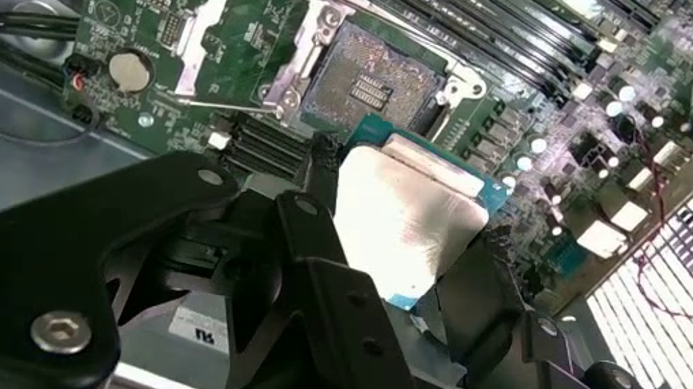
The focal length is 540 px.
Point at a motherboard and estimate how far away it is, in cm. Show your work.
Pixel: (543, 51)
Opposite edges: (98, 110), (689, 110)
Size in the image = 689 - 98 = 591 px
Physical size ~ 31.6 cm
Depth = focal length * physical size / size in the image = 540 * 31.6 / 591 = 28.9 cm
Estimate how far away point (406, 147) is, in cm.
13.6
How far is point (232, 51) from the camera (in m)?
0.272
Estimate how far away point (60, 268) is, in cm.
6.9
